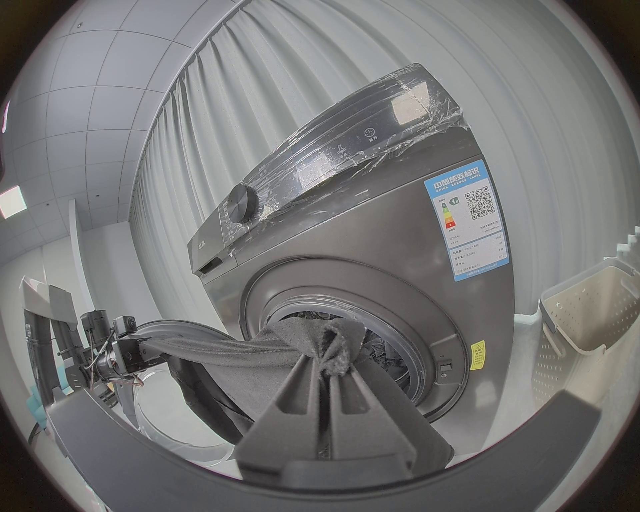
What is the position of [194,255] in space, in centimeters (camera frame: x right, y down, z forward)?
(-32.3, 0.0, 38.5)

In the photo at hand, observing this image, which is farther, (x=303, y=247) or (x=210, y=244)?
(x=210, y=244)

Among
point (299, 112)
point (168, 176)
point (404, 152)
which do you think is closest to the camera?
point (404, 152)

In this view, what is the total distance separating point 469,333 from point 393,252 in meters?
0.149

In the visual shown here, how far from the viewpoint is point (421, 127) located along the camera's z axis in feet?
0.415

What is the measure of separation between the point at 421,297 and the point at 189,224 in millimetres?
1652

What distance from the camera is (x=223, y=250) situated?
1.000ft

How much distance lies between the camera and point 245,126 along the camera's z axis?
2.696 feet

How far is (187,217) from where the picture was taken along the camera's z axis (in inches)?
48.65

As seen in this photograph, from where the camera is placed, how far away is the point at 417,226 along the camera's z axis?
165 mm

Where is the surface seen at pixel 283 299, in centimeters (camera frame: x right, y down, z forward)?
(-6.6, 7.8, 29.8)

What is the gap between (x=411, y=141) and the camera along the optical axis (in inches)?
5.33

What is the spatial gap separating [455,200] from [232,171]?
44.78 inches

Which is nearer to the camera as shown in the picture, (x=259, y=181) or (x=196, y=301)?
(x=259, y=181)

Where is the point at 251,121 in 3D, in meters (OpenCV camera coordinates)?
(-0.398, -0.773, 0.801)

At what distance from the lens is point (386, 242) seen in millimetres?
184

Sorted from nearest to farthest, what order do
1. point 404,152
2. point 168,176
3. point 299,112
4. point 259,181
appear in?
point 404,152 → point 259,181 → point 299,112 → point 168,176

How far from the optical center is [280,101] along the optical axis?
2.355 ft

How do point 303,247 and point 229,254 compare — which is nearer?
point 303,247

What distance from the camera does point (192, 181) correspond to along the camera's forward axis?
1.114 meters

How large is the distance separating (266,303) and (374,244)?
236 mm

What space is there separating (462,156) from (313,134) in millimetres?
166

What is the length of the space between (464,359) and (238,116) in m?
1.394
